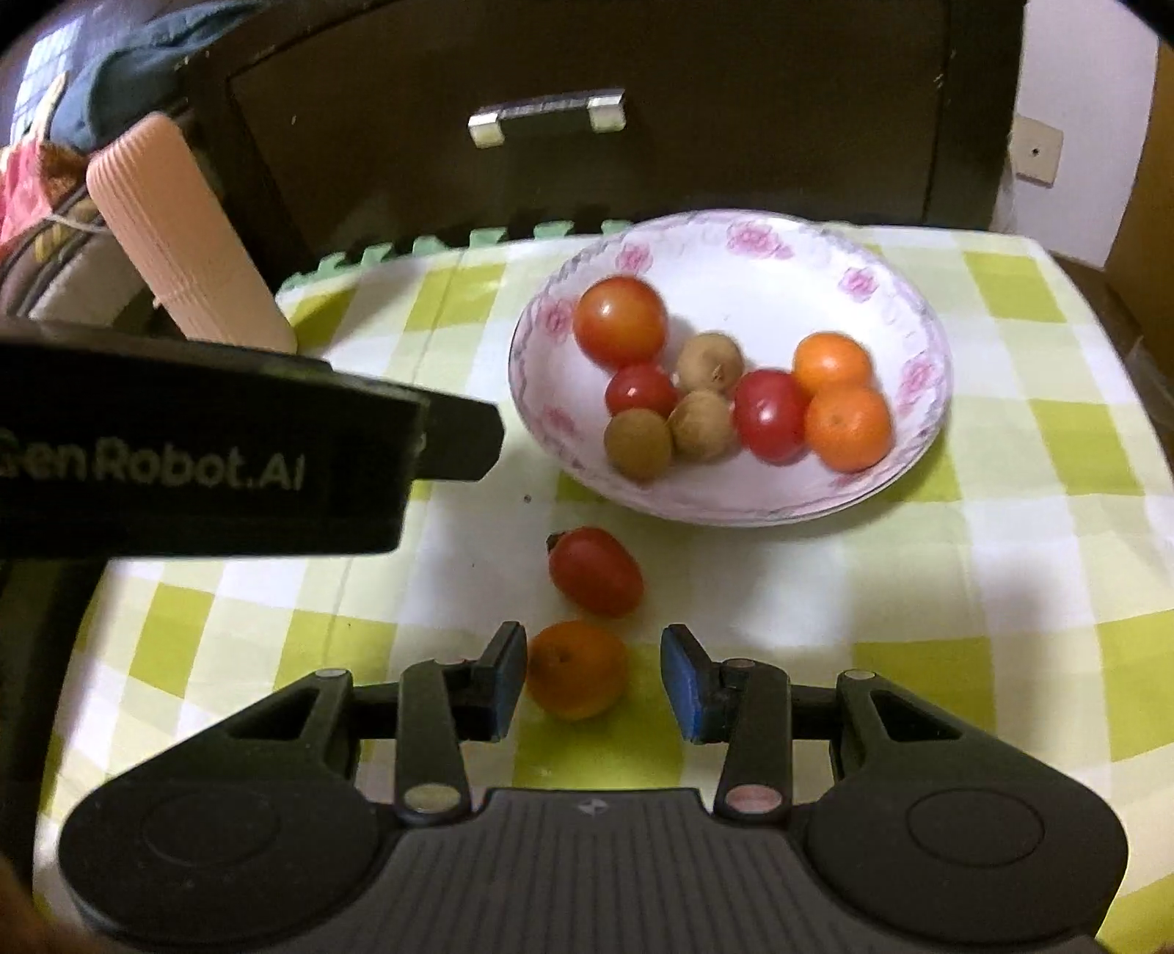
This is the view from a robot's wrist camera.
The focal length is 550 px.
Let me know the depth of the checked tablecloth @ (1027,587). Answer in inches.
about 6.3 in
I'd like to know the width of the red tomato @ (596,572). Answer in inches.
about 1.0 in
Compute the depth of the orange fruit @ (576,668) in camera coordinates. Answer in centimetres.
about 14.2 cm
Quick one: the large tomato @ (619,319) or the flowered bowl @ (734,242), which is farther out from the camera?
the flowered bowl
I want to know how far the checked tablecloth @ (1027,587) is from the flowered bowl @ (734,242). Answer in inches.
about 8.4 in
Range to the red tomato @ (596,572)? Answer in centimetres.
about 18.1 cm
